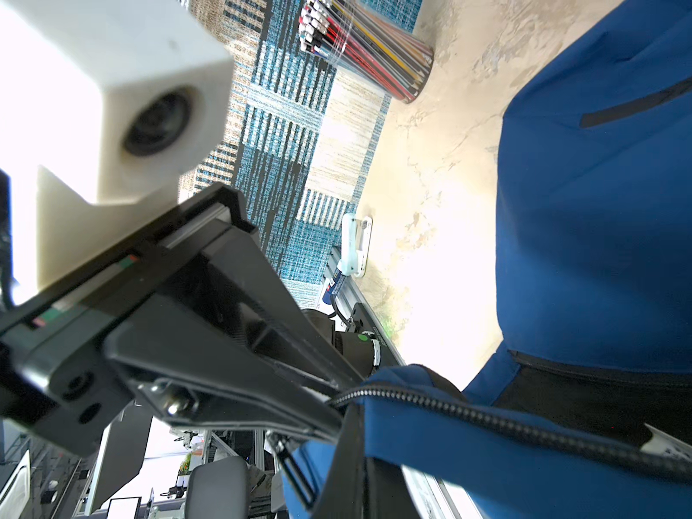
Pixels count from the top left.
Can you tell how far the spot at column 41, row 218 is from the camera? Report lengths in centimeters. The camera is 7.7 cm from the spot at column 41, row 218.
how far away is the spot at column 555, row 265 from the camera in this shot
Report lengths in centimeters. 17.8 cm or so.
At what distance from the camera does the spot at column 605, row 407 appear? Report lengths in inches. Maybe 6.5 in.
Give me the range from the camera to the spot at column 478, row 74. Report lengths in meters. Maybe 0.337 m.
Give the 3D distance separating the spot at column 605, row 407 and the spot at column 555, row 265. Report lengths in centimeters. About 8.3 cm.
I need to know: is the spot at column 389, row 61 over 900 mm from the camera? No
